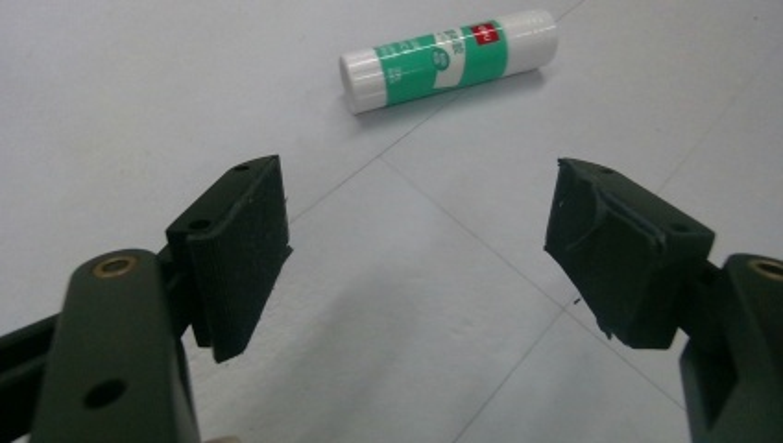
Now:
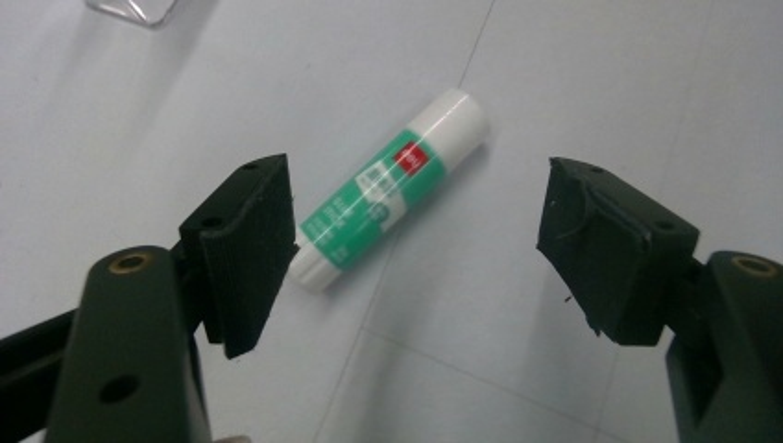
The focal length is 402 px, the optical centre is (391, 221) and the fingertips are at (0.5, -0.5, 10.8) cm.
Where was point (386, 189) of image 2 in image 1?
[456, 45]
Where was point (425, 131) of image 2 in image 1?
[505, 22]
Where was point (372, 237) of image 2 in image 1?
[424, 81]
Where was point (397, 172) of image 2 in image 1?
[470, 40]
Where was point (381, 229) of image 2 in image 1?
[434, 80]
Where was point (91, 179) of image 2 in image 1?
out of view
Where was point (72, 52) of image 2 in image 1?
out of view
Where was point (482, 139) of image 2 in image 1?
[541, 64]
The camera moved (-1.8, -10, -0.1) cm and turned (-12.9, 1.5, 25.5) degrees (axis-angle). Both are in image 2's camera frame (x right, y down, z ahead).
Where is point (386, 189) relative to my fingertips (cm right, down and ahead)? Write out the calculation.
In image 1: (456, 45)
Lens distortion: small
Corrected for the turn = (456, 45) rotated by (12.9, -1.5, -25.5) degrees = (339, -84)
Shift in y = -84 - 189 = -273 px
Pixels from centre = -84 - 221 = -305 px
Depth = (focal length × move down - pixels from centre × move ahead) / shift = (402 × (-10) - (-305) × (-0.1)) / (-273) = (-4020 - 30.5) / (-273) = -4050.5 / (-273) = 14.8 cm
Right of the camera = (x - centre x) × depth / focal length = (386 - 391) × 14.8 / 402 = -0.2 cm
Down from the camera = (y - centre y) × depth / focal length = (189 - 221) × 14.8 / 402 = -1.2 cm
Offset = (right, down, depth) - fingertips = (-0.2, -1.2, 14.8) - (0.5, -0.5, 10.8) = (-0.7, -0.7, 4.0) cm
If I closed now, would that point be between the fingertips? no
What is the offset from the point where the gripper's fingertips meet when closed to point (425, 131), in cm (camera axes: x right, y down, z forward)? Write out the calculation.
In image 1: (505, 22)
Lens distortion: small
Corrected for the turn = (505, 22) rotated by (12.9, -1.5, -25.5) degrees = (378, -138)
Shift in y = -138 - 131 = -269 px
Pixels from centre = -138 - 221 = -359 px
Depth = (focal length × move down - pixels from centre × move ahead) / shift = (402 × (-10) - (-359) × (-0.1)) / (-269) = (-4020 - 35.9) / (-269) = -4055.9 / (-269) = 15.1 cm
Right of the camera = (x - centre x) × depth / focal length = (425 - 391) × 15.1 / 402 = 1.3 cm
Down from the camera = (y - centre y) × depth / focal length = (131 - 221) × 15.1 / 402 = -3.4 cm
Offset = (right, down, depth) - fingertips = (1.3, -3.4, 15.1) - (0.5, -0.5, 10.8) = (0.8, -2.9, 4.3) cm
If I closed now, would that point be between the fingertips? no
